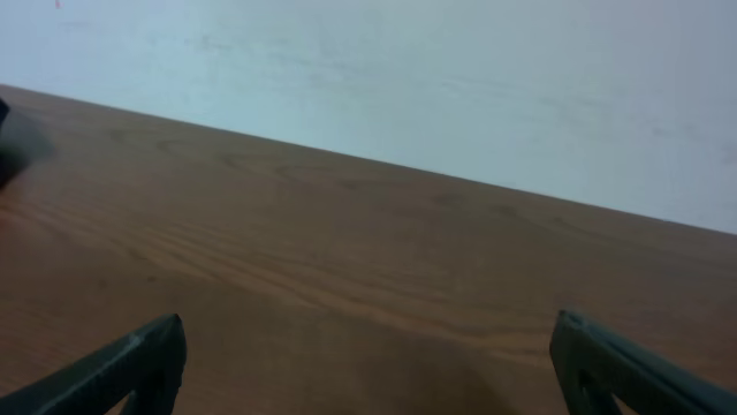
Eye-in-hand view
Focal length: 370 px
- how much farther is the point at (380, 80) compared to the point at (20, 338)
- 291 mm, approximately.
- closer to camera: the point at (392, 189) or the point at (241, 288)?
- The point at (241, 288) is in front.
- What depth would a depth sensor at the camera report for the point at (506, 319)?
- Somewhere near 347 mm.
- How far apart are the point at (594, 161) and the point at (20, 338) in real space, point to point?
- Roughly 663 mm.
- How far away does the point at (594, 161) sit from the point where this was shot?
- I'd say 540 mm.
